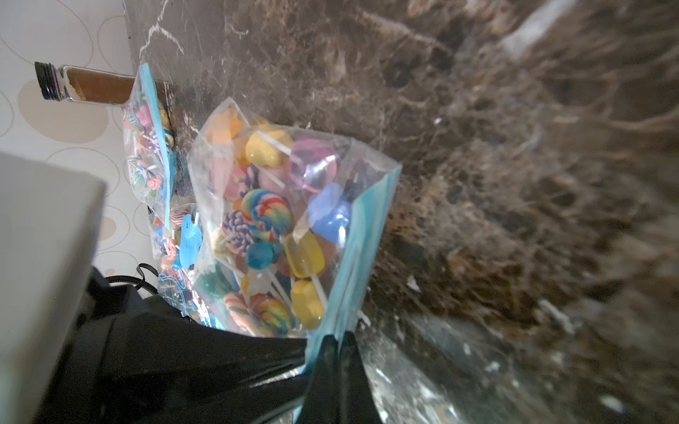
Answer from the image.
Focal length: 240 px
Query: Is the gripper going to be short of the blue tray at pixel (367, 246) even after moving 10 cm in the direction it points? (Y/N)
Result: No blue tray visible
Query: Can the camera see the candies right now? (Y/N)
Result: Y
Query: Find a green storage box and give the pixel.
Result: No green storage box in this image
